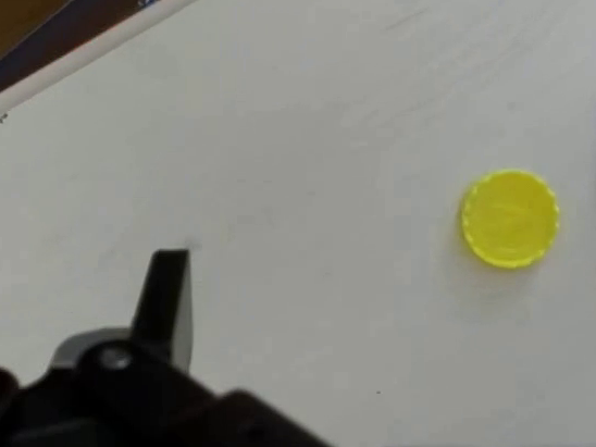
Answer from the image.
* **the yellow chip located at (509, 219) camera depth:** 26 cm
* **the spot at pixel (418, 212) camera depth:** 26 cm
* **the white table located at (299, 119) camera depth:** 25 cm
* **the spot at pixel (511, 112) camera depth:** 26 cm
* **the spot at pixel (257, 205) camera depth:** 25 cm
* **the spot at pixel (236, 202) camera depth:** 25 cm
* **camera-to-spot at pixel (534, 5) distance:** 26 cm
